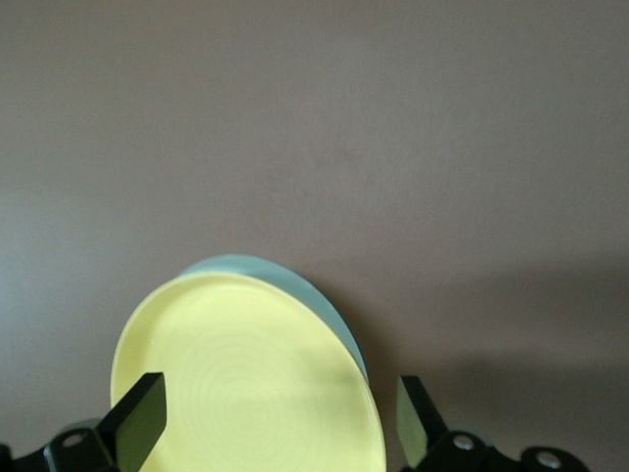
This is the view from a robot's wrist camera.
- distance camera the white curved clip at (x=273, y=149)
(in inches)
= not in frame
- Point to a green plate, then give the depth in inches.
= (x=289, y=275), 9.5 in
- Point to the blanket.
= not in frame
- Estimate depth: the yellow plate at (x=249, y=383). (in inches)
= 9.7
